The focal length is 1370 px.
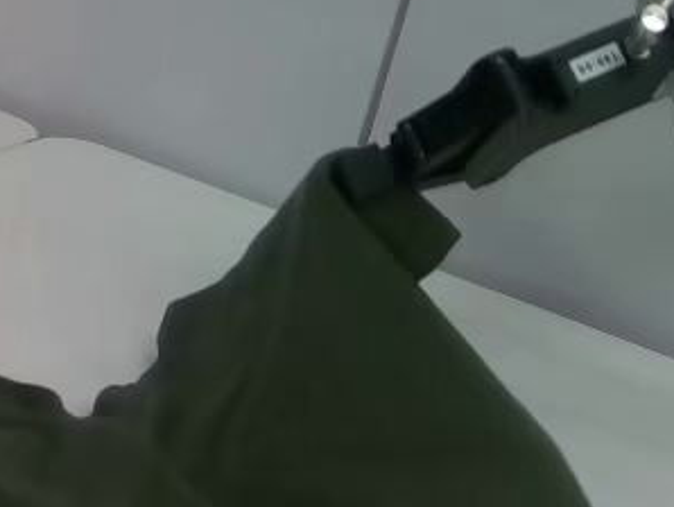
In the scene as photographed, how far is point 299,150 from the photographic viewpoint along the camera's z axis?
31.62 inches

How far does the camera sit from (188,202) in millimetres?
776

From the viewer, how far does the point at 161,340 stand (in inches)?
22.61

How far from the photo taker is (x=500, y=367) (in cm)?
67.7

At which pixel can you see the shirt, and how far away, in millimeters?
(317, 383), 489 millimeters

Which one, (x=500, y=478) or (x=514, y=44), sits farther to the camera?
(x=514, y=44)

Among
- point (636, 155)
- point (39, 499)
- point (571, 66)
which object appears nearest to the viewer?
point (39, 499)

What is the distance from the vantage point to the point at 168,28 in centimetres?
80.7

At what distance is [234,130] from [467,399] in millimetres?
372

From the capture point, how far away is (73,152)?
0.806m

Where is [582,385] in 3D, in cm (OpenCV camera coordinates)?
(12.2, 6.6, 68.5)

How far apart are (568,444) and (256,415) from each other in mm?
183

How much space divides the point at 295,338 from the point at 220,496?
0.204ft

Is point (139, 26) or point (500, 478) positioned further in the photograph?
point (139, 26)

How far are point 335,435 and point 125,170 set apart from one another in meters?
0.359

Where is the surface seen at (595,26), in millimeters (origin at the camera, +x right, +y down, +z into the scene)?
(140, -124, 737)

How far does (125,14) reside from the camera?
81.2 centimetres

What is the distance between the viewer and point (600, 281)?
77.4 centimetres
